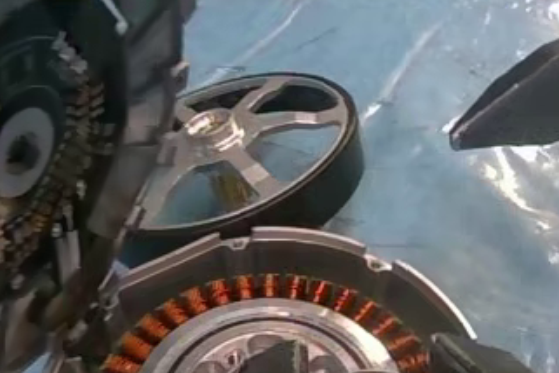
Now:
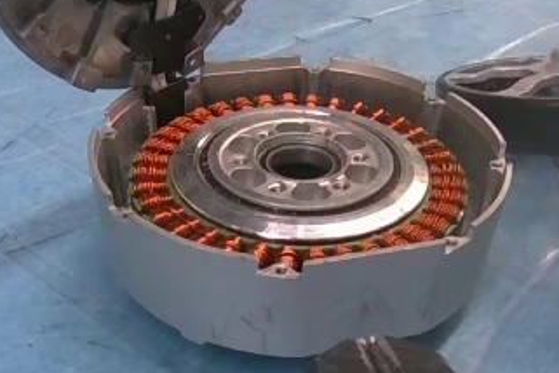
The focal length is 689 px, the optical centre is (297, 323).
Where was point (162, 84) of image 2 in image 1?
[82, 329]
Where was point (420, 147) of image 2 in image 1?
[378, 334]
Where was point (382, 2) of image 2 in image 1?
[248, 33]
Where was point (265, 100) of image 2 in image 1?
[195, 299]
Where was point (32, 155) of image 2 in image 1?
out of view
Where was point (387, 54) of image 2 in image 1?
hidden
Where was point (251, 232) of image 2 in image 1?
out of view
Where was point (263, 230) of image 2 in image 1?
out of view
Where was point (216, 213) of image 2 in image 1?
out of view
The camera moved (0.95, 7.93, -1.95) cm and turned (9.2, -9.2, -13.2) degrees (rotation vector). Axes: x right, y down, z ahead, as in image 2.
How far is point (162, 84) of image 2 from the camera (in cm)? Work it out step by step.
Same point in image 1: (82, 329)
Lens distortion: small
Without the rotation = (82, 329) rotated by (-9.2, 9.2, 13.2) degrees = (188, 402)
Disparity in y = 402 - 84 = 318 px
Pixels from centre = 402 - 323 = 79 px
Depth = (focal length * move down - pixels from centre * move ahead) / disparity = (689 * 7.93 - 79 * (-1.95)) / 318 = (5463.77 - (-154.05)) / 318 = 5617.82 / 318 = 17.7 cm
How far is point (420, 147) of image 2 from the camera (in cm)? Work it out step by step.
Same point in image 1: (378, 334)
Lens distortion: small
Without the rotation = (378, 334) rotated by (-9.2, 9.2, 13.2) degrees = (477, 480)
Disparity in y = 480 - 147 = 333 px
Pixels from centre = 480 - 323 = 157 px
Depth = (focal length * move down - pixels from centre * move ahead) / disparity = (689 * 7.93 - 157 * (-1.95)) / 333 = (5463.77 - (-306.15)) / 333 = 5769.92 / 333 = 17.3 cm
